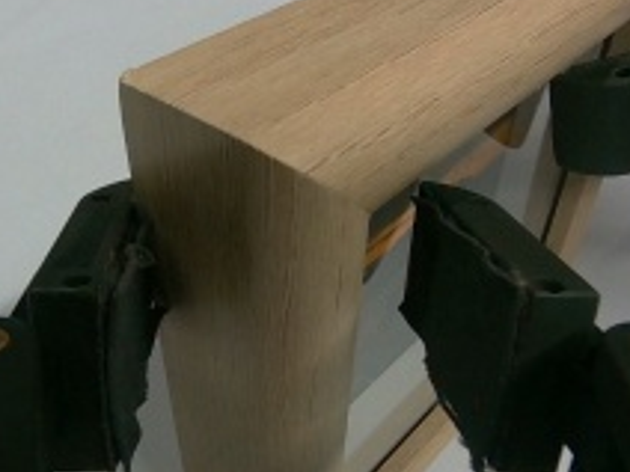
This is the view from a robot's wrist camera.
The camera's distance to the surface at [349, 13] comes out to 9.4 cm.
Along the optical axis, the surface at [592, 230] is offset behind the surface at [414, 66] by 17.5 cm.
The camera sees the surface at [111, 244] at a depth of 8.2 cm.
